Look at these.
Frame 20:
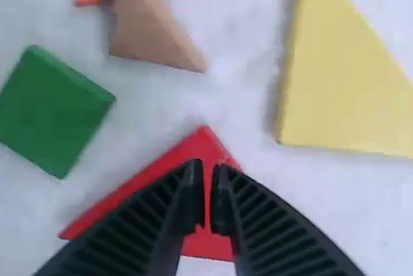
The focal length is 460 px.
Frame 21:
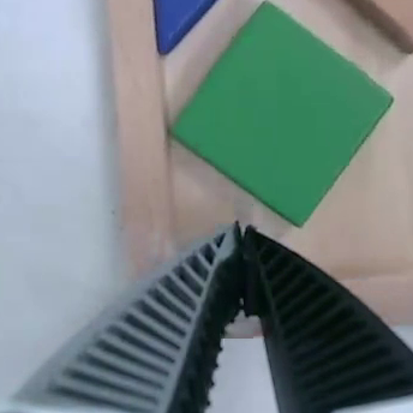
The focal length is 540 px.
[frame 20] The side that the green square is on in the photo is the left.
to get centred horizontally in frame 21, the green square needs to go left.
